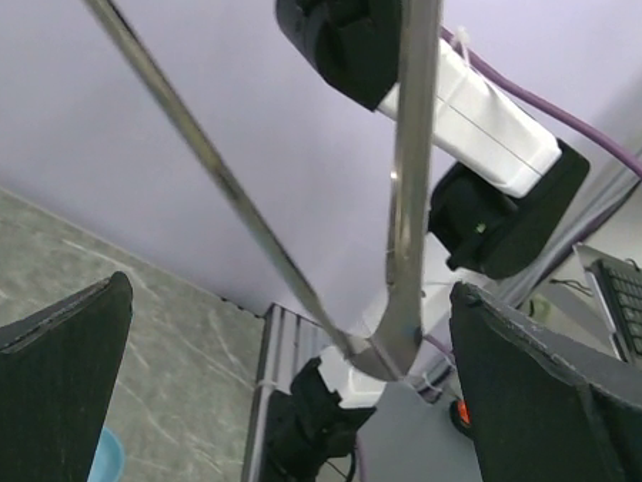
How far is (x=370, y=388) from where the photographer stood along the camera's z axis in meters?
0.570

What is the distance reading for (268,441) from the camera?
66.1 cm

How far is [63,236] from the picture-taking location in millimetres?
757

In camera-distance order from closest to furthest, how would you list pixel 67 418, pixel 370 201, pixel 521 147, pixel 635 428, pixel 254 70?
pixel 635 428 → pixel 67 418 → pixel 521 147 → pixel 254 70 → pixel 370 201

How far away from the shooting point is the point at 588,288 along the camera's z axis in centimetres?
84.1

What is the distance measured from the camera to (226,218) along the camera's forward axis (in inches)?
33.07

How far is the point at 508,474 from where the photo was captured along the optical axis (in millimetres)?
107

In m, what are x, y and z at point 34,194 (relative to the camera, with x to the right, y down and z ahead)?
(-0.427, -0.069, 0.818)

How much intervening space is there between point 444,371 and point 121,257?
21.24 inches

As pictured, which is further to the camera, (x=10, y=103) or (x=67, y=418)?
(x=10, y=103)

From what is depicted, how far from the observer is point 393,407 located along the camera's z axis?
2.858 feet

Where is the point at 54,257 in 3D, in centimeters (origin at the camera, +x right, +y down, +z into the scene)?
(-34.5, 2.1, 71.4)

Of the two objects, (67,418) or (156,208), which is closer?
(67,418)

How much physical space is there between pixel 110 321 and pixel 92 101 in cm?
70.6

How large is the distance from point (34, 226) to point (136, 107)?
0.210m

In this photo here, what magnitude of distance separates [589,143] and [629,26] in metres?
0.161

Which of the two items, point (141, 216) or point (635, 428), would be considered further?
point (141, 216)

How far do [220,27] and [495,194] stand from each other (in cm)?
43.6

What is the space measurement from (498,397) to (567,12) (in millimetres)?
751

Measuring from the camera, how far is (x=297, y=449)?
62.1cm

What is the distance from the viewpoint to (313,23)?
0.953 ft

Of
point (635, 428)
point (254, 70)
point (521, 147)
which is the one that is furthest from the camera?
point (254, 70)

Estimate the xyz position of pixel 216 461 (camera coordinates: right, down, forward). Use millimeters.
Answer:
(-115, 241, 614)
